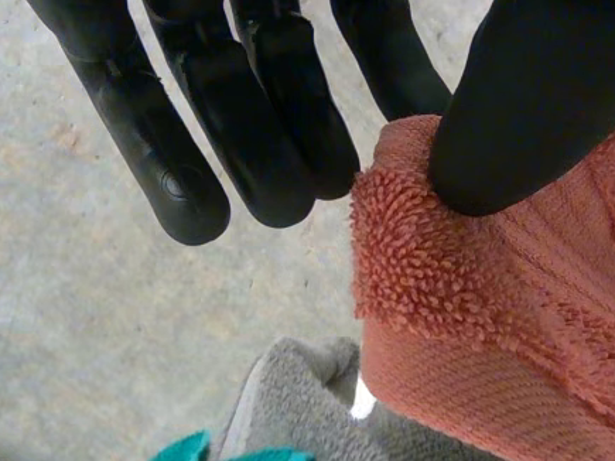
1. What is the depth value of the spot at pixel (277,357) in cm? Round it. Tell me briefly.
Its depth is about 27 centimetres.
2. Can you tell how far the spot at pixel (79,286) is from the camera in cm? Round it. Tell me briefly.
Maybe 63 centimetres.
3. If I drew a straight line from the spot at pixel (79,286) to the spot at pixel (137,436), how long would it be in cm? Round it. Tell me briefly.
Somewhere around 19 centimetres.
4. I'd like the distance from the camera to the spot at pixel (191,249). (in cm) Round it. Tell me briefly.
That's 65 centimetres.
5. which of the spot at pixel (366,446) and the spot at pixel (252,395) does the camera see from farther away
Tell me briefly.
the spot at pixel (252,395)
